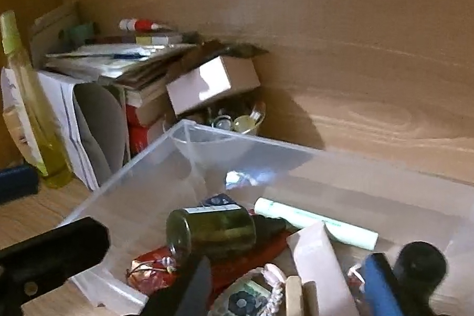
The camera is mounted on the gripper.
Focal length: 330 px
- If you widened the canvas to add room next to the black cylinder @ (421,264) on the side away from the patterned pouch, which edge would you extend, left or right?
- Right
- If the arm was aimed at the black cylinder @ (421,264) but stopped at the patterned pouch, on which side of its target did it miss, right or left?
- Left
